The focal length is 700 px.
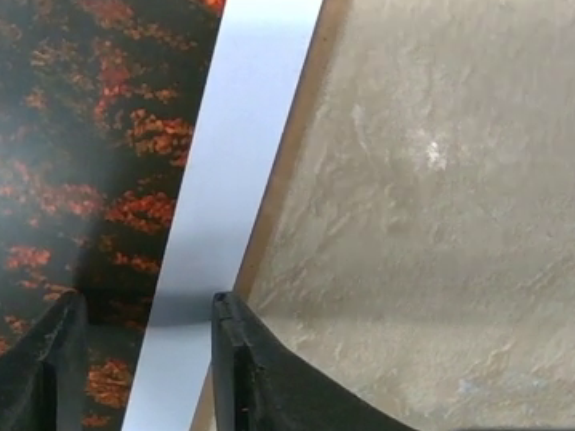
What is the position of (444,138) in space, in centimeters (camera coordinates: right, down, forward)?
(2.8, -1.4, 13.8)

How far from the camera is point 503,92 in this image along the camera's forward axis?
0.442 ft

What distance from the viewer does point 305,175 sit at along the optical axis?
0.454ft

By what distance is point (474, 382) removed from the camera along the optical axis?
0.167 metres

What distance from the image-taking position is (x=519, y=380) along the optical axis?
0.168m

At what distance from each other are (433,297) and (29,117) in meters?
0.091

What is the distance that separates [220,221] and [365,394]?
0.057 m

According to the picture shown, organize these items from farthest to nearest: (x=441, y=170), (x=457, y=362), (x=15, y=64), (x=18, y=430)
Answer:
(x=457, y=362)
(x=441, y=170)
(x=15, y=64)
(x=18, y=430)

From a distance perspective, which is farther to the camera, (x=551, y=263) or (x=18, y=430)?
(x=551, y=263)

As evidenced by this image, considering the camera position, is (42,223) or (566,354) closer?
(42,223)

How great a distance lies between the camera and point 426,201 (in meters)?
0.144

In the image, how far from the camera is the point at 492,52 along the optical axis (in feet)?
0.430

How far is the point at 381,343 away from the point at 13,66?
0.320 feet

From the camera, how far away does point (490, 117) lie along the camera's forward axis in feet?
0.449

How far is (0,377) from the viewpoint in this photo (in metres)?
0.090

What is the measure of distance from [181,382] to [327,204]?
0.055 meters

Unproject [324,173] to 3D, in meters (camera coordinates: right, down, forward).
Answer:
(0.006, -0.008, 0.139)

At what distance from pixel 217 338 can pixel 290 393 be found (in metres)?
0.035

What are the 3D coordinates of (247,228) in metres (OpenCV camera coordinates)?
(-0.009, 0.003, 0.142)

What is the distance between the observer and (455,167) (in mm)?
141

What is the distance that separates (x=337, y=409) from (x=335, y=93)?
0.210 ft

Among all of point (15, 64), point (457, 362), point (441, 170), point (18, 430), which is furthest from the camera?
point (457, 362)

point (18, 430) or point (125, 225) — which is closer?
point (18, 430)
